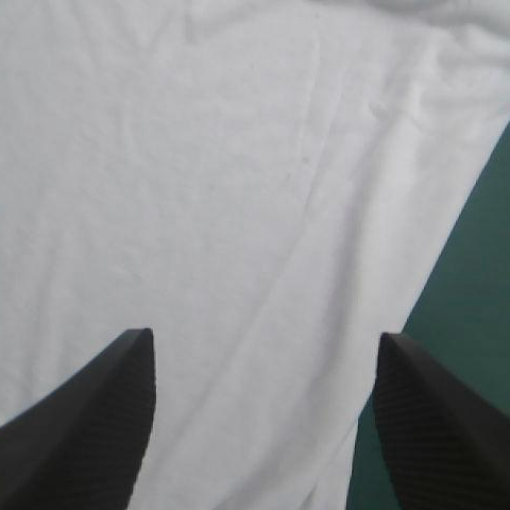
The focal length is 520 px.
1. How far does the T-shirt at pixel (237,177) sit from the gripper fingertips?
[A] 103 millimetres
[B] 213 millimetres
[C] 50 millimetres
[B] 213 millimetres
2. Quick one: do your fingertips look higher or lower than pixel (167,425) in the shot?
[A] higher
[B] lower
[A] higher
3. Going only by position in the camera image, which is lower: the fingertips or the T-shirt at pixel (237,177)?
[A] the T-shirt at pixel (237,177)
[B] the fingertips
[B] the fingertips
